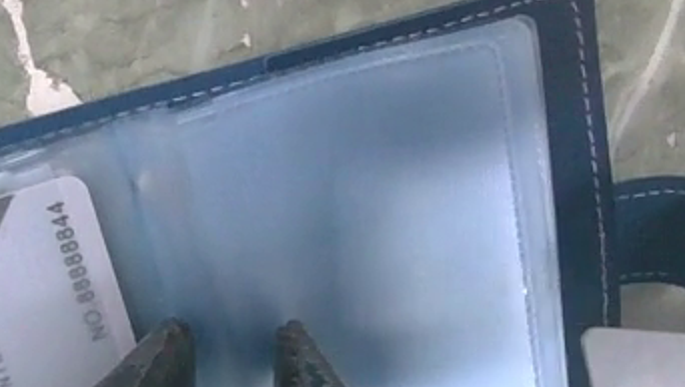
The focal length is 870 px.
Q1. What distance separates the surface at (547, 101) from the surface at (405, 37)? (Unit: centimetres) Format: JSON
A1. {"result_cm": 2.8}

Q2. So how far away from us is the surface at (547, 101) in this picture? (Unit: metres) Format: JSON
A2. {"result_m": 0.151}

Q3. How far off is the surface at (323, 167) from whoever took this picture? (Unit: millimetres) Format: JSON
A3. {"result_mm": 140}

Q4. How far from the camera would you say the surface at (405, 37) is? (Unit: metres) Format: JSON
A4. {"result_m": 0.142}

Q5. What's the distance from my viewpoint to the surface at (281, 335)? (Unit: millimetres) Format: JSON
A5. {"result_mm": 133}

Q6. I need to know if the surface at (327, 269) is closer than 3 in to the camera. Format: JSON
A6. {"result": false}

